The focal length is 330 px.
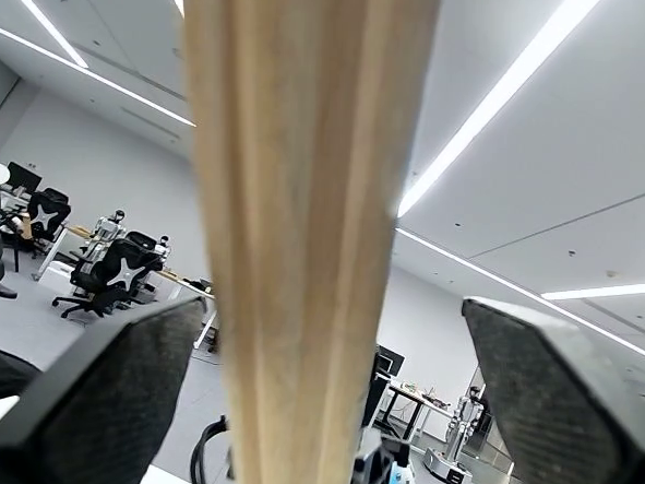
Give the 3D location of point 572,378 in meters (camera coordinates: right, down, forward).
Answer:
(0.040, 0.022, 0.051)

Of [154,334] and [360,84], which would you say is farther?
[154,334]

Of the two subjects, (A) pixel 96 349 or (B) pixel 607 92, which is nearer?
(A) pixel 96 349

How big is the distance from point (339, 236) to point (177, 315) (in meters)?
0.042

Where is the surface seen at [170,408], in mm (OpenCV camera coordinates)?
(-35, 38, 73)

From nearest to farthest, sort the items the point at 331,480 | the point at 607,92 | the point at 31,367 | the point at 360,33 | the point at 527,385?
the point at 360,33 → the point at 527,385 → the point at 331,480 → the point at 31,367 → the point at 607,92

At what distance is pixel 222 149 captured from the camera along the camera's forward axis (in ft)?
0.213

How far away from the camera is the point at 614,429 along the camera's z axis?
0.043 metres

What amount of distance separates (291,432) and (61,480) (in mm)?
59

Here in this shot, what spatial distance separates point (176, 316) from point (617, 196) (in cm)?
246.0

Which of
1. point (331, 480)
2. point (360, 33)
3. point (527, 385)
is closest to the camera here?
point (360, 33)

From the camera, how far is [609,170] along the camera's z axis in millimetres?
1766

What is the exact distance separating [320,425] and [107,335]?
0.061 m

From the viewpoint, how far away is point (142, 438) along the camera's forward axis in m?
0.062

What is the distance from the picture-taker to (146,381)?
0.207ft

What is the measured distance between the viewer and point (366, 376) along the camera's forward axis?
8.9 cm

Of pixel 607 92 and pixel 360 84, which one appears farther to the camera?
pixel 607 92

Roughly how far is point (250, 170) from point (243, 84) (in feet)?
0.047

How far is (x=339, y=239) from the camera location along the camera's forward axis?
7.1 cm

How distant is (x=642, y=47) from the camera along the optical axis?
4.195ft

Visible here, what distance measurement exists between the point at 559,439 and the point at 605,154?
221.4 cm

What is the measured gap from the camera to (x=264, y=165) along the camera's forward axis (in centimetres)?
6.3

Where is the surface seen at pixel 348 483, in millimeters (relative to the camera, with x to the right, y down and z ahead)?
(9, 87, 111)
